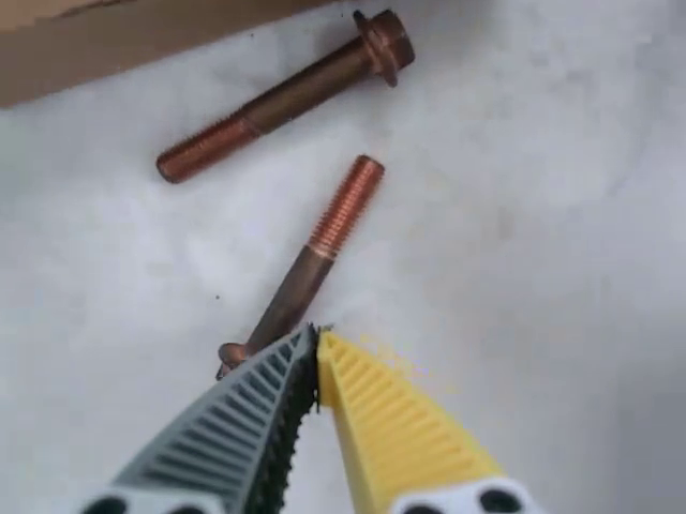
What is the depth value of the spot at column 197, row 369? I need it in centimetres.
14.3 centimetres
Need depth of the spot at column 402, row 427 from the camera. I need it in centimetres.
9.7 centimetres
Along the viewing direction, how far away is the spot at column 479, row 286? I need it in centimetres.
14.1 centimetres
what depth is the spot at column 103, row 227 at
I need it in centimetres.
13.9 centimetres
What's the distance from my viewpoint to the spot at column 33, row 305? I need it in centimetres.
14.3 centimetres
Check whether the distance from the camera to the spot at column 444, row 349 exceeds 7 centimetres. Return a boolean.
true
